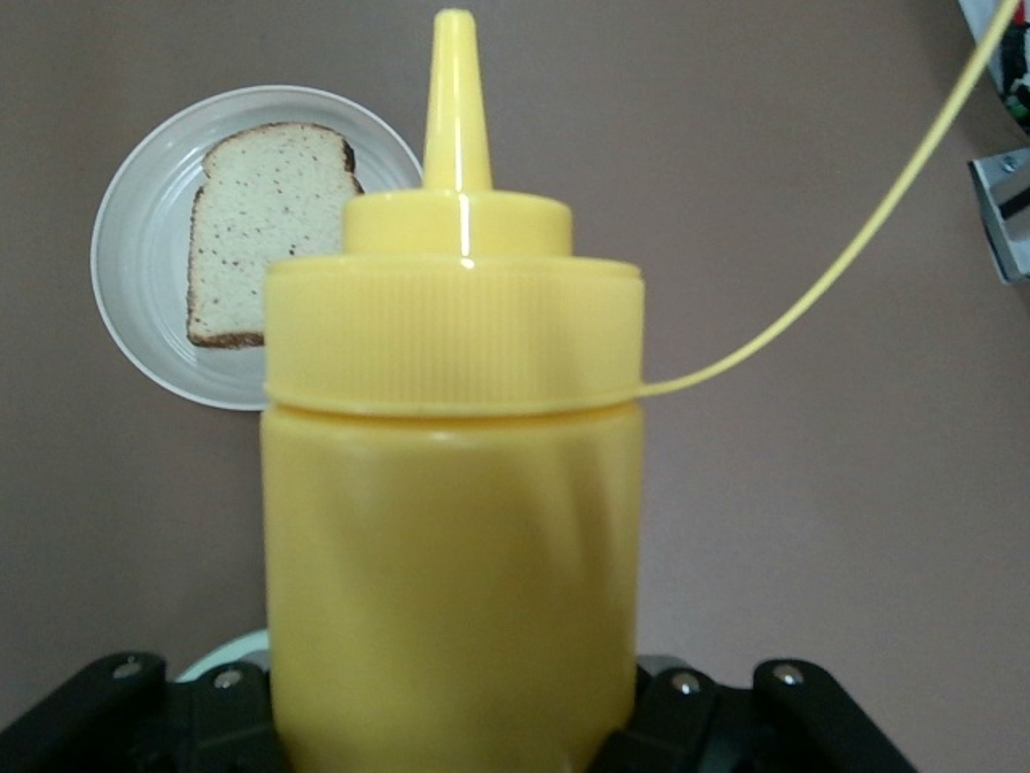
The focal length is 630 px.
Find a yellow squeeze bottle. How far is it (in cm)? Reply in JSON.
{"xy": [453, 419], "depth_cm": 7.1}
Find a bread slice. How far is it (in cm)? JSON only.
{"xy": [277, 189], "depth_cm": 36.8}
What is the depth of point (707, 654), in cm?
33.6
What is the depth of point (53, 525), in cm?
34.6
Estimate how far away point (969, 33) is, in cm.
41.1
